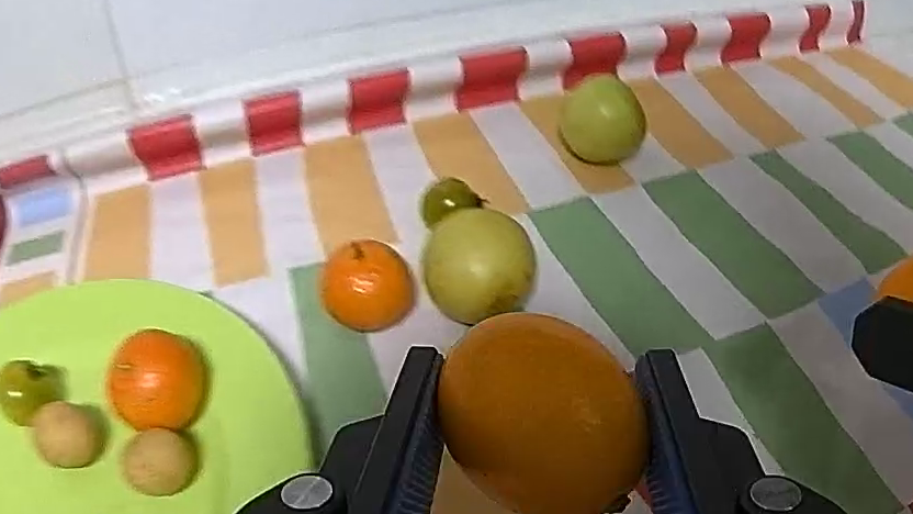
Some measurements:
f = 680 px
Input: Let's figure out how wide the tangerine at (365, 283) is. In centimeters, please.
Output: 4.2 cm
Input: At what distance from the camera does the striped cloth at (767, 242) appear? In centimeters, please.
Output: 34.2 cm
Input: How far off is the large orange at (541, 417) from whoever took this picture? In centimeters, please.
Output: 9.8 cm
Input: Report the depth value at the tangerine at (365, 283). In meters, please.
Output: 0.273 m
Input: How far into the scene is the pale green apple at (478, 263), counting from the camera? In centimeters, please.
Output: 27.2 cm
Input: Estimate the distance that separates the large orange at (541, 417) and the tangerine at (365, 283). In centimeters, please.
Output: 19.0 cm
